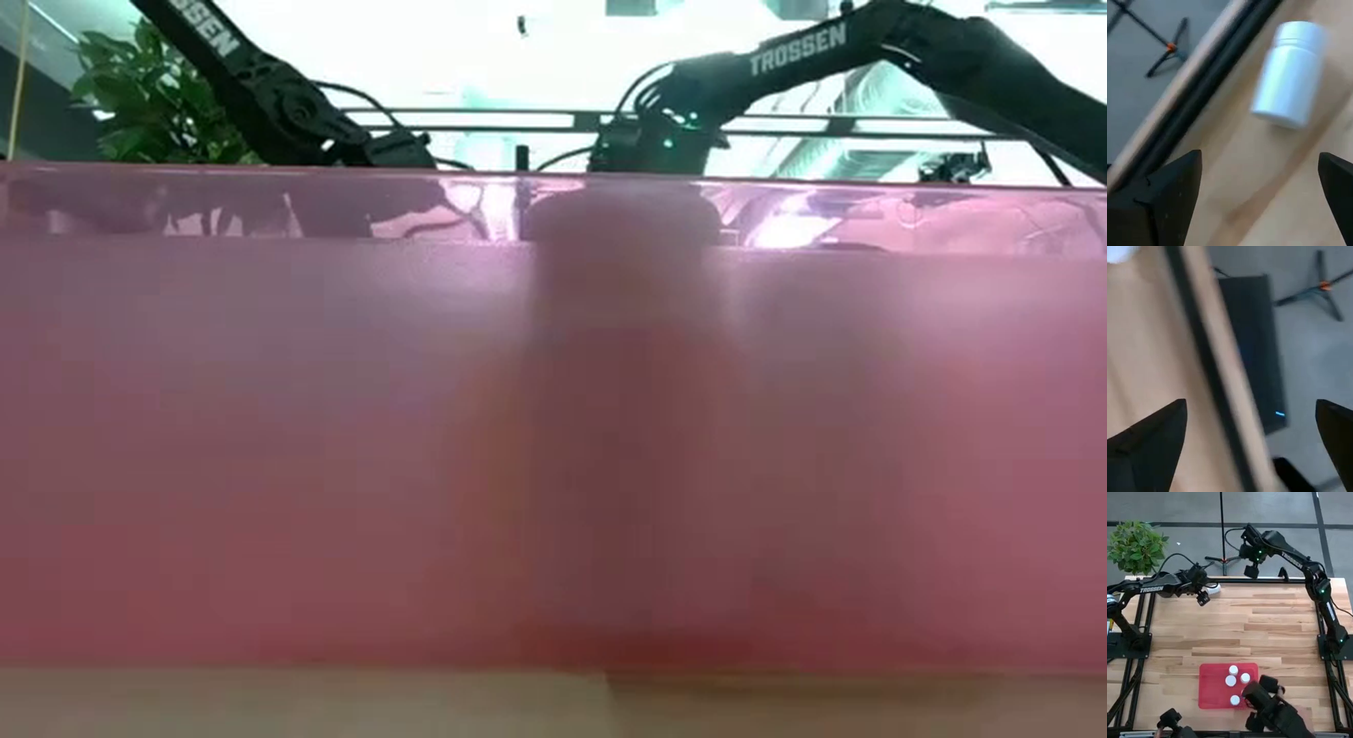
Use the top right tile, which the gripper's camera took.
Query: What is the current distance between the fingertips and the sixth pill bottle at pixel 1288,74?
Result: 7 cm
